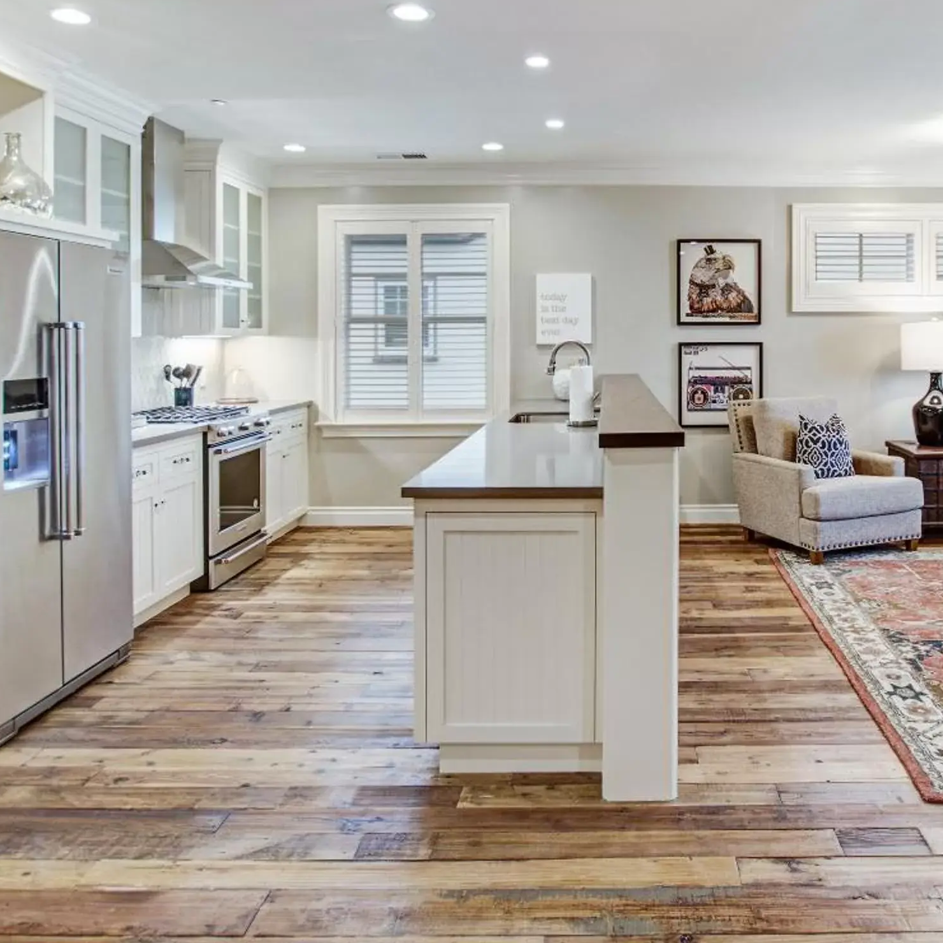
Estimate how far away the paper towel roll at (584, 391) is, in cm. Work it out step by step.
Edge pixels: (582, 364), (583, 426)
Actual size ≈ 28.6 cm
Apparent size = √((583 - 582)² + (426 - 364)²) = 62 px
Focal length ≈ 830 px
Distance = focal length · actual size / apparent size = 830 · 28.6 / 62 = 382.9 cm
